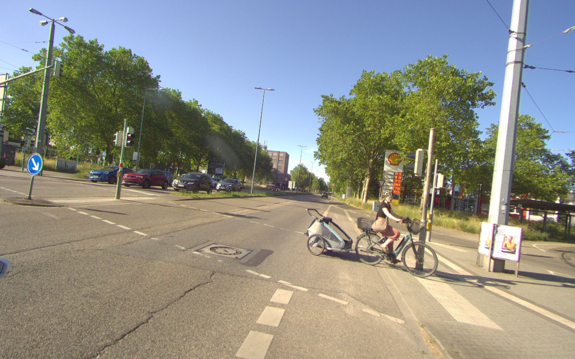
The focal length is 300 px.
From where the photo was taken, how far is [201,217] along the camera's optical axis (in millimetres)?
10853

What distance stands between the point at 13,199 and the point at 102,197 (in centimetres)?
388

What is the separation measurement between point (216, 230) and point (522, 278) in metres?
8.27

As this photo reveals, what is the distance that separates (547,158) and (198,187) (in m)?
46.3

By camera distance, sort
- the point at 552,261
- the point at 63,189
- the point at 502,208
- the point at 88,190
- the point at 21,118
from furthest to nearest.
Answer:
the point at 21,118 > the point at 88,190 > the point at 63,189 > the point at 552,261 > the point at 502,208

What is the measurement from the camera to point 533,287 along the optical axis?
6802 millimetres

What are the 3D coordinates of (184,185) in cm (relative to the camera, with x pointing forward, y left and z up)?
(2271, 804, 11)

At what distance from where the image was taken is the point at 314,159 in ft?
186

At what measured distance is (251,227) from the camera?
10142 millimetres

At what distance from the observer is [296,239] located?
29.3 ft

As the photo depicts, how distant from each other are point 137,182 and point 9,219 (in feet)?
53.6

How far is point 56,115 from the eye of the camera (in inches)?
1496

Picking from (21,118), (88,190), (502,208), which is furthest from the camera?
(21,118)

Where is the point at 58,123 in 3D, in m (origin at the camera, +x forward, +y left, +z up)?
(35.94, 27.98, 7.55)

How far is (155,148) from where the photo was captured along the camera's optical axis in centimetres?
4871

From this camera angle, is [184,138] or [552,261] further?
[184,138]

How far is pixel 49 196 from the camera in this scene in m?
10.7

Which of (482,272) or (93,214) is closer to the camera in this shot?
(482,272)

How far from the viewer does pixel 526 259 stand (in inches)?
452

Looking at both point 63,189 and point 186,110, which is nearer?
point 63,189

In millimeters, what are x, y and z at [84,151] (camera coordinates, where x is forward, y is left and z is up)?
(39098, 27098, 4635)

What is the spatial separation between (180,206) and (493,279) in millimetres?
11499

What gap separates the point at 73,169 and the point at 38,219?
121 ft
